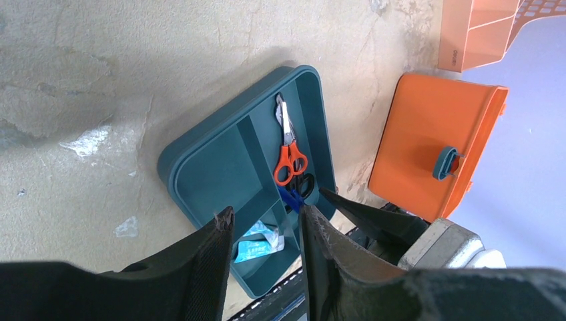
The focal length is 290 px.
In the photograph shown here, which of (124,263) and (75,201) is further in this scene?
(124,263)

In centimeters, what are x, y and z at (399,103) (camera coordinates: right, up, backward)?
(17.2, 9.1, -43.7)

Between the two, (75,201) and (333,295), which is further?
(75,201)

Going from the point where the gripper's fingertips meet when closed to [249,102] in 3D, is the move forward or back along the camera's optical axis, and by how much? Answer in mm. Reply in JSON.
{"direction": "forward", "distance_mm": 59}

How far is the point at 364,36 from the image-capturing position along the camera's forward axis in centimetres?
32.6

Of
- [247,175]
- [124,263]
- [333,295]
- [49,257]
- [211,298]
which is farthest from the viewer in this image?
[247,175]

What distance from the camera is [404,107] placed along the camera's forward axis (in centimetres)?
43.2

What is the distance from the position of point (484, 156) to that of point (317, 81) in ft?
2.288

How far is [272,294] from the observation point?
391mm

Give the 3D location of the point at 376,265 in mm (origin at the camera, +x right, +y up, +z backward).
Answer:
(23, -26, -73)

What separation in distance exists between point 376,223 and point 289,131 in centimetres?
11.5

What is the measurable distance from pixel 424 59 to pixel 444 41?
0.060 meters

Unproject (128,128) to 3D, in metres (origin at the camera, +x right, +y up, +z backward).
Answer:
(-0.098, 0.021, -0.176)

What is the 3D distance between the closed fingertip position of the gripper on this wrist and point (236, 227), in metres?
0.127

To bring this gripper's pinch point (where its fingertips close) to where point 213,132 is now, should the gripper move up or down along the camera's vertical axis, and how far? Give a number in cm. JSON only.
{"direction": "up", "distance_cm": 4.6}

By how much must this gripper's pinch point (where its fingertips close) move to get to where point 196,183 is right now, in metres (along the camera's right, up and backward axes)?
(-0.065, 0.009, -0.080)

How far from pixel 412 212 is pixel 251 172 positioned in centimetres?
30.3

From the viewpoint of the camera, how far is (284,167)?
30.2cm

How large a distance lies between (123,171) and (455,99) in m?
0.398

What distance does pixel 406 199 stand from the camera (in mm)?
455

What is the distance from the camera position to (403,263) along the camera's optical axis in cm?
15.7

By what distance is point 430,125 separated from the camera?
1.341 ft

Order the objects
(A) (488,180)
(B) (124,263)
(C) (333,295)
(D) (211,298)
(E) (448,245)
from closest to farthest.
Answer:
(C) (333,295), (D) (211,298), (E) (448,245), (B) (124,263), (A) (488,180)

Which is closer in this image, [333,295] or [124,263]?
[333,295]

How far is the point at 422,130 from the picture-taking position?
418mm

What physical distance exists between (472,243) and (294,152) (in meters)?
0.180

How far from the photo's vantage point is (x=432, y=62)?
0.513 meters
